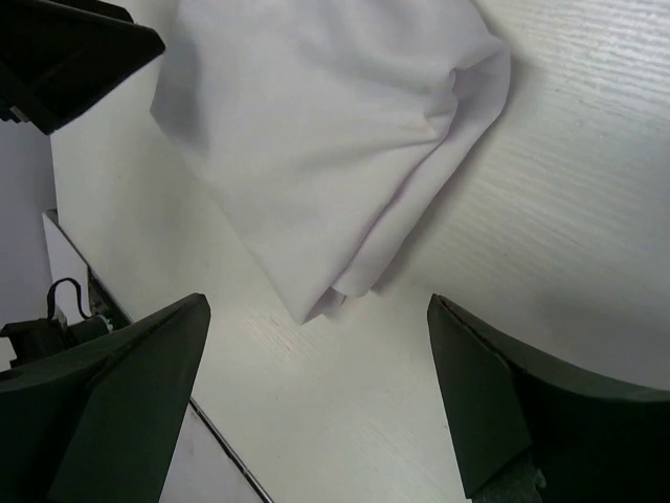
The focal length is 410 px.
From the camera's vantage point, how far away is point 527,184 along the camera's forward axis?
0.625 ft

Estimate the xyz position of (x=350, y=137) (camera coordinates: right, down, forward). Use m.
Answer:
(0.008, -0.064, 0.218)

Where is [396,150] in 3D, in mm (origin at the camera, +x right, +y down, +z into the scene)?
(31, -54, 205)

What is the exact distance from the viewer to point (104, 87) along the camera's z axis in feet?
0.775

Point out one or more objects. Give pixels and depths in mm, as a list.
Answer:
- black fixture (43, 335): 533 mm

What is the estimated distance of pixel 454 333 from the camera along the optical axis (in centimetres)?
12.0

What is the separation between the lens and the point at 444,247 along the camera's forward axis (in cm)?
22.7

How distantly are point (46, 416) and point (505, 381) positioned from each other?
8.4 centimetres

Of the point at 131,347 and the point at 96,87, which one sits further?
the point at 96,87

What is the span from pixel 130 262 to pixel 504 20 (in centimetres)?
51.2

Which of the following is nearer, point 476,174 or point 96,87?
point 476,174

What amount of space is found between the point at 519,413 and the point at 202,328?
0.104 metres

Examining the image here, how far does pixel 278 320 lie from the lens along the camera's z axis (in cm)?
34.6

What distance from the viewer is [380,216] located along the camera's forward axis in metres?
0.225

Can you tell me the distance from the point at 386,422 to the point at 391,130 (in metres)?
0.200

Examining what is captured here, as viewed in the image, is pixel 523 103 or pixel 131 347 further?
pixel 523 103

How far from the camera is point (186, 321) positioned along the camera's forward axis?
12.7 centimetres

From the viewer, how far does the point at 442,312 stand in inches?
5.30
